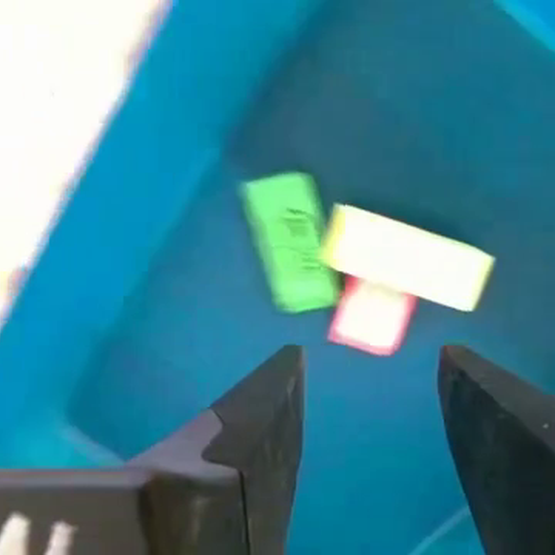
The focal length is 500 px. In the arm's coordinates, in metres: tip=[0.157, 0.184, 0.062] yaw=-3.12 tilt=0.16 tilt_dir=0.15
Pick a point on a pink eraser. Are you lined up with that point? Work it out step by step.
Pink eraser: pixel (373, 313)
Spot straight below the gripper: (391, 269)
Gap right in the image ≈ -0.005 m
Gap up in the image ≈ -0.020 m
Image right, in the arm's axes = (cos(yaw), sin(yaw)) = (cos(-3.12), sin(-3.12)) = (-1.000, -0.022)
Image up, in the arm's axes = (-sin(yaw), cos(yaw)) = (0.022, -1.000)
Move = gap right × image right + gap up × image up = -0.005 × (-1.000, -0.022) + (-0.020) × (0.022, -1.000) = (0.005, 0.020) m
Goal = tip + move = (0.157, 0.184) + (0.005, 0.020) = (0.162, 0.204) m
Distance to move = √(0.005² + 0.020²) = 0.021 m
Lined up (within 0.02 m)? 0.021 ≥ 0.02, so no
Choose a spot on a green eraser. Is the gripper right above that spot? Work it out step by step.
Green eraser: pixel (284, 215)
Spot straight below the gripper: (391, 269)
Gap right in the image ≈ -0.037 m
Gap up in the image ≈ 0.016 m
Image right, in the arm's axes = (cos(yaw), sin(yaw)) = (cos(-3.12), sin(-3.12)) = (-1.000, -0.022)
Image up, in the arm's axes = (-sin(yaw), cos(yaw)) = (0.022, -1.000)
Move = gap right × image right + gap up × image up = -0.037 × (-1.000, -0.022) + 0.016 × (0.022, -1.000) = (0.037, -0.015) m
Goal = tip + move = (0.157, 0.184) + (0.037, -0.015) = (0.194, 0.169) m
Distance to move = √(0.037² + (-0.015)²) = 0.040 m
Lined up (within 0.02 m)? 0.040 ≥ 0.02, so no
